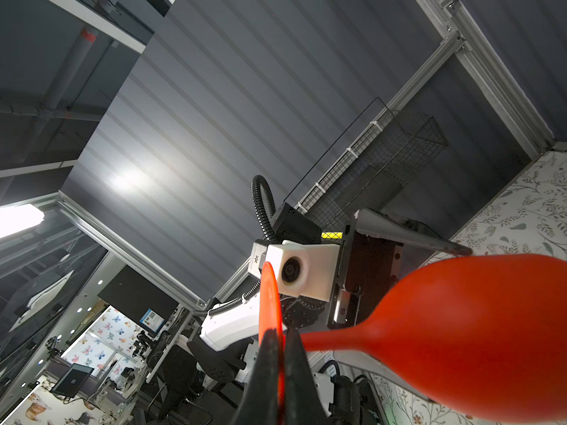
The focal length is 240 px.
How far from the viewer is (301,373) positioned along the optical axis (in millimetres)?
70

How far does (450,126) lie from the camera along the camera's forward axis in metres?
0.661

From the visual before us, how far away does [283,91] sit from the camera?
62.3 cm

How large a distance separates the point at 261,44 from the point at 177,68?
0.221m

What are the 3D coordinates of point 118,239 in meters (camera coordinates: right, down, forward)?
(-0.502, 0.075, 0.727)

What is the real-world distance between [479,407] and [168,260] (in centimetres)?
78.9

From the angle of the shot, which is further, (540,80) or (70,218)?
(70,218)

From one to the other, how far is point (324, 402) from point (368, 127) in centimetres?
60.4

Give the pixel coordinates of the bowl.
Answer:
(488, 330)

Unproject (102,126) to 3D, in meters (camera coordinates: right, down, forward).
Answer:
(-0.488, -0.219, 0.638)

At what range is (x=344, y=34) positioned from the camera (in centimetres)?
59.0

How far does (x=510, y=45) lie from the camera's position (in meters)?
0.540

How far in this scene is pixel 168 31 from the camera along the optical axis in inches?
22.75

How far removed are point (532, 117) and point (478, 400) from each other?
0.840 metres

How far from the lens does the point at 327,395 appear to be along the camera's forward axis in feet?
1.595

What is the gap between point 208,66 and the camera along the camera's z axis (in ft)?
1.974

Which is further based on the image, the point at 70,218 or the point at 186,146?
the point at 70,218

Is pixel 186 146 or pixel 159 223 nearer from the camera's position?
pixel 186 146
